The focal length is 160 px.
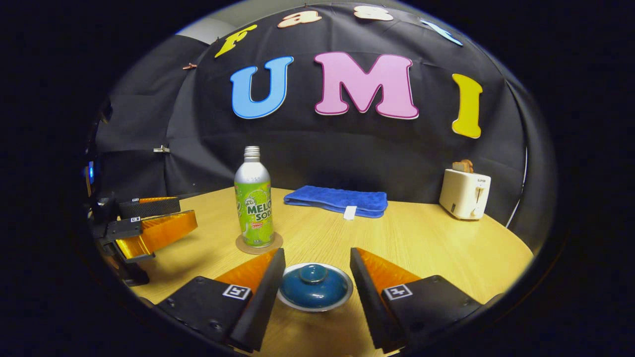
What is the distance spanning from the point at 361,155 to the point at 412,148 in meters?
0.21

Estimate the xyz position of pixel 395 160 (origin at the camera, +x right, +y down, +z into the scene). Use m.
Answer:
(0.301, -0.098, 0.571)

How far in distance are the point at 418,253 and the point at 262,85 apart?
36.16 inches

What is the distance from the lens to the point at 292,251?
281 mm

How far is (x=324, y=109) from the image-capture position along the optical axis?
0.58m

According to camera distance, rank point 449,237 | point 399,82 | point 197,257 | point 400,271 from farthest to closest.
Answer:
point 399,82, point 449,237, point 197,257, point 400,271

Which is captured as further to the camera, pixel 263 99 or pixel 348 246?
pixel 263 99

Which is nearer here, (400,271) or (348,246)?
(400,271)

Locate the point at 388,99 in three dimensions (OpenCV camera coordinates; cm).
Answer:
(26.0, -35.2, 47.9)

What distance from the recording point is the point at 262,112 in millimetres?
661

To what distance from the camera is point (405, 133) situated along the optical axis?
51.4 centimetres

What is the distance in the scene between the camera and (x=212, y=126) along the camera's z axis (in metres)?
0.79

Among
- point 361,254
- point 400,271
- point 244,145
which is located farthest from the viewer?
point 244,145

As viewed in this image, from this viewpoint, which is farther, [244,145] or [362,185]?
[244,145]

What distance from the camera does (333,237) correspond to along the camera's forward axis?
343mm

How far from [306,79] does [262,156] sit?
473 mm

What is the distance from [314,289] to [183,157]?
1.17 m

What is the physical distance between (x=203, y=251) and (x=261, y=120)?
0.68 m

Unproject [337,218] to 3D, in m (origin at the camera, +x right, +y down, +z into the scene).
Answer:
(0.055, 0.121, 0.458)

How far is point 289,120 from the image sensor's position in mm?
640

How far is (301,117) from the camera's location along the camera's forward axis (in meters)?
0.62

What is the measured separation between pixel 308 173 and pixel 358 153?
24.6 cm

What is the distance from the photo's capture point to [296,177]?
0.75m
